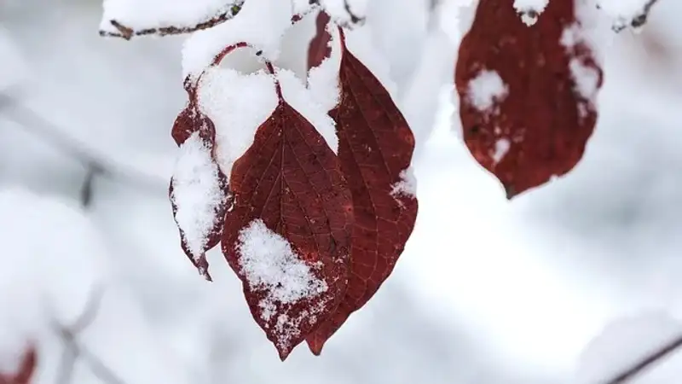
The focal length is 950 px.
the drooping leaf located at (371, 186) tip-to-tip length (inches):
3
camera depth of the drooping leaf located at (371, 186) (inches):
8
